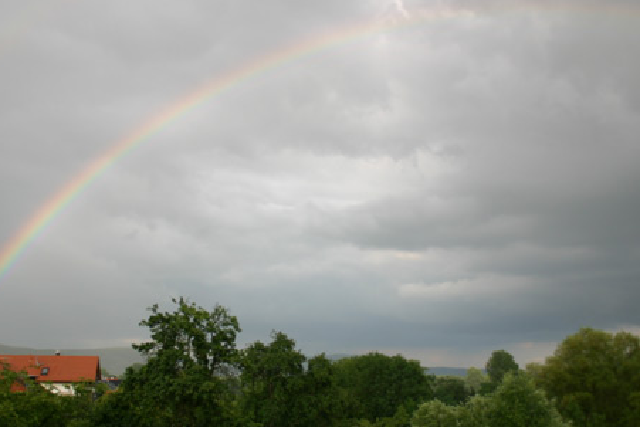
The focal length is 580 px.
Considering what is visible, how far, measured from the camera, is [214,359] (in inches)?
1135

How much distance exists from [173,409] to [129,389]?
2.89m

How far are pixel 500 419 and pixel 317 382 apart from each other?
29.0m

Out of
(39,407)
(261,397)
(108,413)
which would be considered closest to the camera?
(39,407)

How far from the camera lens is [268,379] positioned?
2194 inches

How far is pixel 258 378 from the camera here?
56071mm

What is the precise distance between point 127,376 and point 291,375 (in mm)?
29485

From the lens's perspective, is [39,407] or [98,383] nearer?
[39,407]

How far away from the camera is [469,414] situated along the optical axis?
30.2m

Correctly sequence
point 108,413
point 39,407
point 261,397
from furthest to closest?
point 261,397 → point 108,413 → point 39,407

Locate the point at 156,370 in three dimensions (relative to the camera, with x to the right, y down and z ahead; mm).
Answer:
(-7846, 7610, 27152)

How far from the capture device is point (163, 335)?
92.5ft

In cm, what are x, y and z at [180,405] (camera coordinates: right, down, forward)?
(-674, 931, 2736)

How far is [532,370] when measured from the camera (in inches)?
2571

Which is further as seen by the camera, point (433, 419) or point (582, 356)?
point (582, 356)

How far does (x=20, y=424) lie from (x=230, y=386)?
1121 cm

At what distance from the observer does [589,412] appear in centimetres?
5828

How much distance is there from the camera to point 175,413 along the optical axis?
1076 inches

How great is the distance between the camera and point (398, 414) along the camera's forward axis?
58.7 meters

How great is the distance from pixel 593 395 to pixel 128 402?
4830 centimetres

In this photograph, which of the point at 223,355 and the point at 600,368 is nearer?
the point at 223,355

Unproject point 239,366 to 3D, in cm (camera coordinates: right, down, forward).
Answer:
(-422, 800, 2958)

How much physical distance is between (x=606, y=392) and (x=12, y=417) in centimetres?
5553
